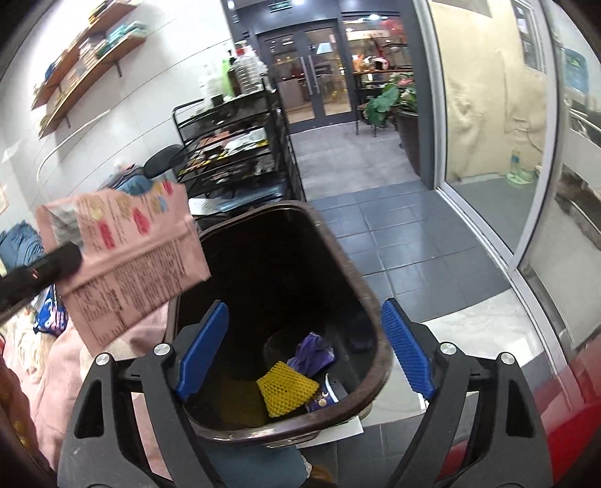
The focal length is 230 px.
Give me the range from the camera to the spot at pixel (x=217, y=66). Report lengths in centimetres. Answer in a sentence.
Relative to the camera, the spot at pixel (x=217, y=66) sits at a depth of 67.0cm.
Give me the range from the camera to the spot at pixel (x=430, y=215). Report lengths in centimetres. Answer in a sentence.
Relative to the camera, the spot at pixel (x=430, y=215) sits at a depth of 121.6cm.
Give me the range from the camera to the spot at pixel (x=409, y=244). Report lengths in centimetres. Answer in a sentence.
Relative to the camera, the spot at pixel (x=409, y=244) sits at a depth of 109.0cm.
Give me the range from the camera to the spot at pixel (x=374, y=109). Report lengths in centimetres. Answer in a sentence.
Relative to the camera, the spot at pixel (x=374, y=109) sits at a depth of 165.6cm.
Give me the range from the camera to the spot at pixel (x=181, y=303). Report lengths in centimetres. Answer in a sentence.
Relative to the camera, the spot at pixel (x=181, y=303) sits at a depth of 24.2cm.
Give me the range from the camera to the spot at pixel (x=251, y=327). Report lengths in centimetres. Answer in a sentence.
Relative to the camera, the spot at pixel (x=251, y=327) sits at a depth of 43.3cm.
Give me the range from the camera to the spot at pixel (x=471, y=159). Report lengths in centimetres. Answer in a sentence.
Along the camera's viewing axis, the spot at pixel (x=471, y=159) is 117.5cm out.
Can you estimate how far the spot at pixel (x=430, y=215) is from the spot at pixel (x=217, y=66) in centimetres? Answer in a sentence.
The spot at pixel (x=430, y=215) lies at a distance from the spot at pixel (x=217, y=66) of about 133.3cm.
